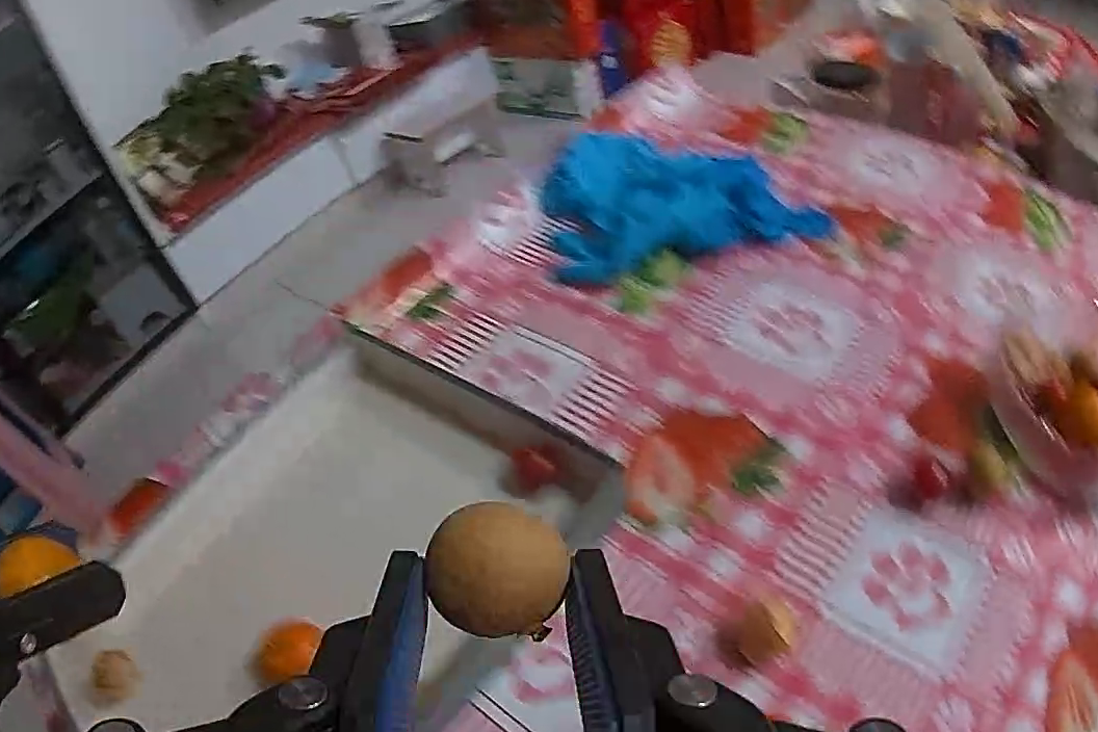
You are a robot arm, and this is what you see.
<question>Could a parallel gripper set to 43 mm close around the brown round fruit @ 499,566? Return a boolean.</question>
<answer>true</answer>
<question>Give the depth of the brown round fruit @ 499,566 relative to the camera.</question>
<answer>0.109 m</answer>
